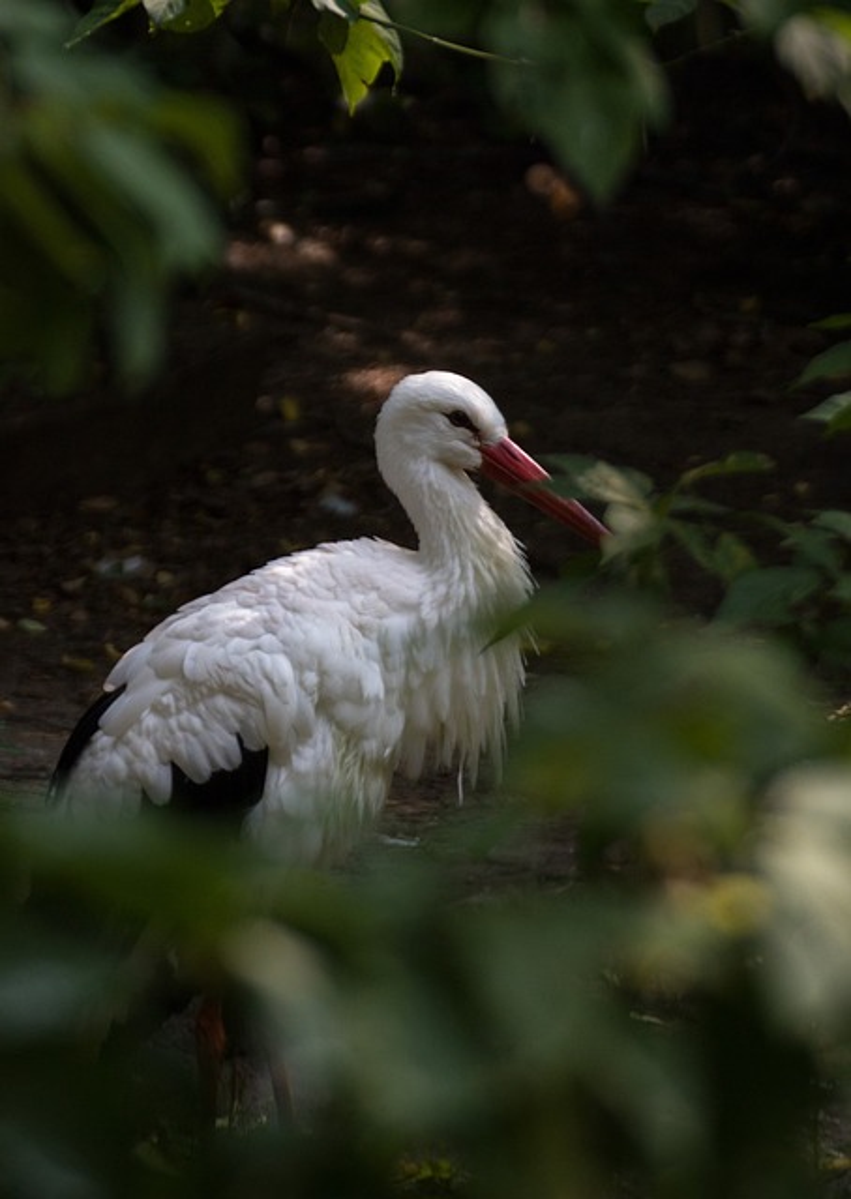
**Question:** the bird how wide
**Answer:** ~0.34 m

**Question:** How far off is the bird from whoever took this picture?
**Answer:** ~3.67 m

